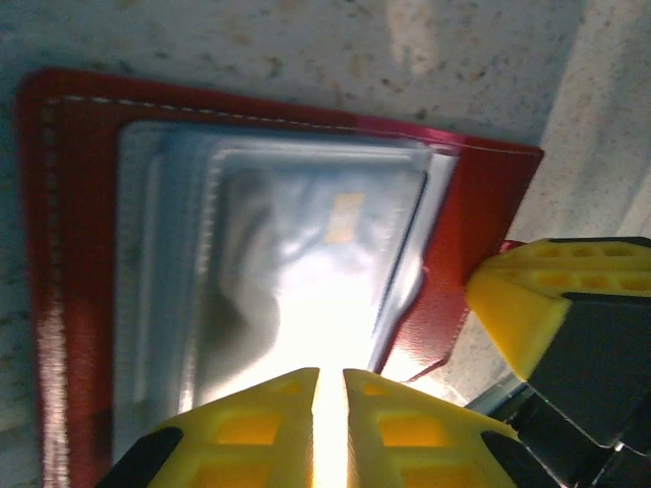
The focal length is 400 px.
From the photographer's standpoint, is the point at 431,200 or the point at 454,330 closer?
the point at 431,200

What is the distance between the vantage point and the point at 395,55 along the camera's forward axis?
0.288ft

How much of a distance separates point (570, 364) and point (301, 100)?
0.118m

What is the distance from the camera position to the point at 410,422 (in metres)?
0.070

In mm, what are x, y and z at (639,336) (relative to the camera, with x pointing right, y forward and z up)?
(92, 115, -27)

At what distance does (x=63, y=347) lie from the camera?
69mm

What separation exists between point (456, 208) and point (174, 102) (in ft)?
0.312

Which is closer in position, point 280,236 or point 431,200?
point 280,236

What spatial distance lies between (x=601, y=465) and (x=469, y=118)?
0.369 m

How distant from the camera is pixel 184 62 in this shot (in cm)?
6.2

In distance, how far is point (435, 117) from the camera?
107 mm

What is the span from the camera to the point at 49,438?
0.254ft

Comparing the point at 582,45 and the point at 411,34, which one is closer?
the point at 411,34

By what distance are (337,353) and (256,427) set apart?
5.7 centimetres

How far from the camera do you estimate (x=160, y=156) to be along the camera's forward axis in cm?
6.4

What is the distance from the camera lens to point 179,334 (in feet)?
0.263

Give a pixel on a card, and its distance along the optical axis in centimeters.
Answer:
(306,245), 9.3 centimeters

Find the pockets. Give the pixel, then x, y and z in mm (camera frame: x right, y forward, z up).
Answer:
(174, 255), at (-27, 72, -2)

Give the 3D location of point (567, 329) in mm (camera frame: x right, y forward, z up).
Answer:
(76, 123, -27)
